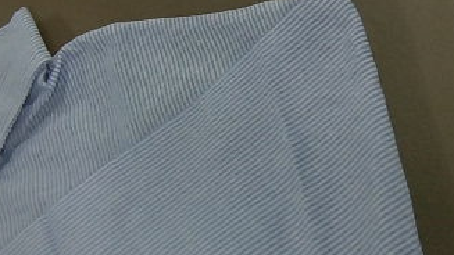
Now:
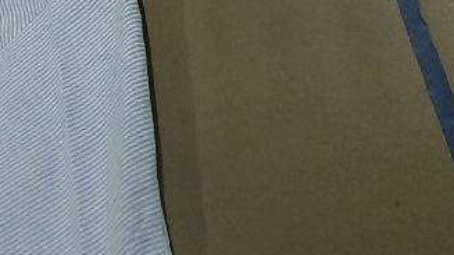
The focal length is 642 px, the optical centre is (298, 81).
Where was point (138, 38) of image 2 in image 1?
[375, 79]
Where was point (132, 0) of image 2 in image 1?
[363, 37]
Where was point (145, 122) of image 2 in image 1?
[402, 175]
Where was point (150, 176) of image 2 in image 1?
[418, 237]
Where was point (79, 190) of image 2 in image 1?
[325, 253]
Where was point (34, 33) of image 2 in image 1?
[241, 76]
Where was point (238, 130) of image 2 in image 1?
out of view
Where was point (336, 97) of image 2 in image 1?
out of view
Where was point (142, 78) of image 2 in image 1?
[389, 124]
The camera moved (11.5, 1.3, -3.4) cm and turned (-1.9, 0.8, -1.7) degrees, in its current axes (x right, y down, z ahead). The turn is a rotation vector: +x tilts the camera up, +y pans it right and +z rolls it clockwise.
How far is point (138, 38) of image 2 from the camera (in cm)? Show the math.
Match in image 1: (375, 79)
Lens distortion: small
Without the rotation = (375, 79) rotated by (1.9, -0.8, 1.7) degrees = (366, 60)
Disparity in x = 366 - 138 = 228 px
Pixels from centre = 366 - 298 = 68 px
Depth = (focal length * move right - pixels from centre * move ahead) / disparity = (642 * 11.5 - 68 * (-3.4)) / 228 = (7383 - (-231.2)) / 228 = 7614.2 / 228 = 33.4 cm
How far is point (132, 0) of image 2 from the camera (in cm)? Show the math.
Match in image 1: (363, 37)
Lens distortion: small
Without the rotation = (363, 37) rotated by (1.9, -0.8, 1.7) degrees = (356, 17)
Disparity in x = 356 - 132 = 224 px
Pixels from centre = 356 - 298 = 58 px
Depth = (focal length * move right - pixels from centre * move ahead) / disparity = (642 * 11.5 - 58 * (-3.4)) / 224 = (7383 - (-197.2)) / 224 = 7580.2 / 224 = 33.8 cm
